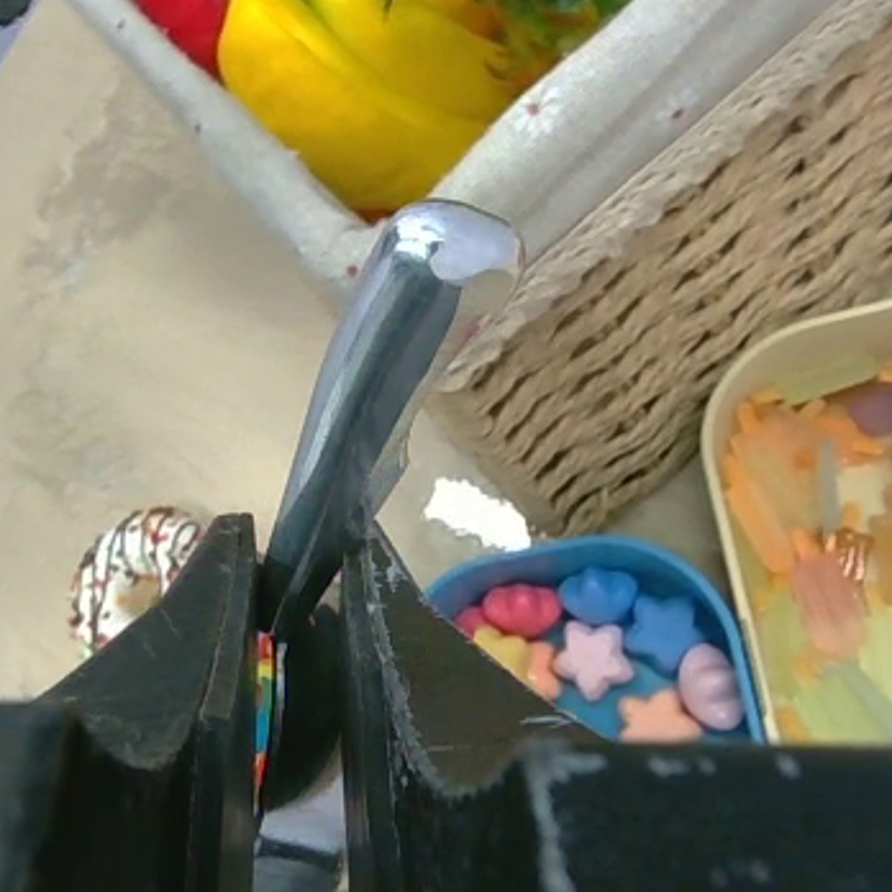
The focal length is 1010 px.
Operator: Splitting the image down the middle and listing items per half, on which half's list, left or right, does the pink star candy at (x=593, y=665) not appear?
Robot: Left
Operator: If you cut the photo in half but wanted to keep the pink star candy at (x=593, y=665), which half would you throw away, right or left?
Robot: Left
